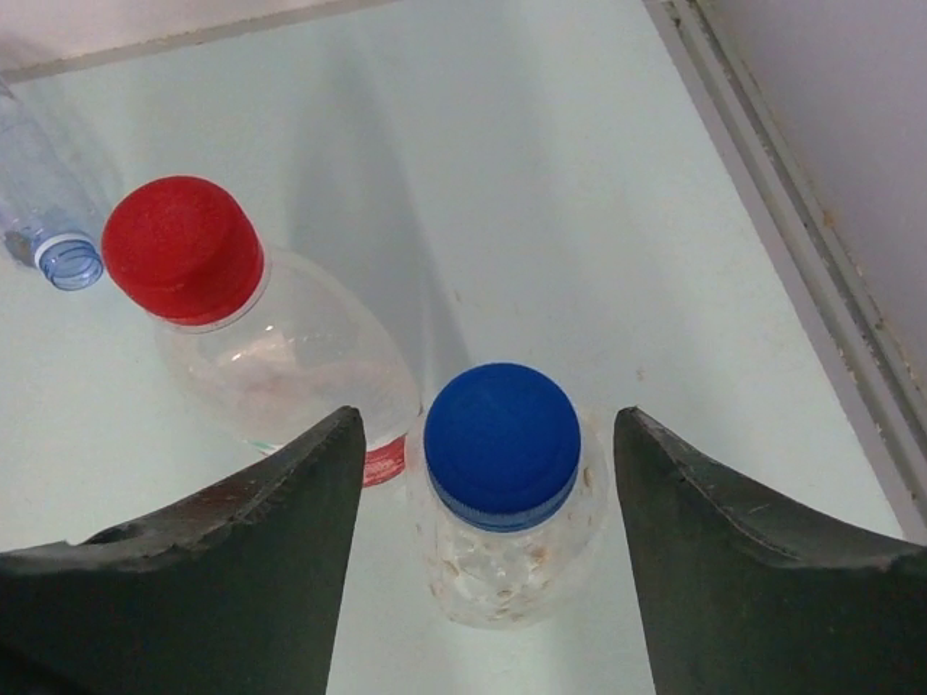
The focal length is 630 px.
<question>If you counted objects on each side of the photo's vertical midline, which side's count, left or right, would include the red-capped bottle seen at (184, 249)?</question>
<answer>Left.</answer>
<question>Scanning the picture right to left like Arabic text, which would you reach first, the blue cap seen at (500, 430) or the red-capped bottle seen at (184, 249)?</question>
<answer>The blue cap.</answer>
<question>Trimming the image from the bottom edge upward, which of the blue cap seen at (500, 430) or the red-capped bottle seen at (184, 249) stays visible longer?</question>
<answer>The red-capped bottle.</answer>
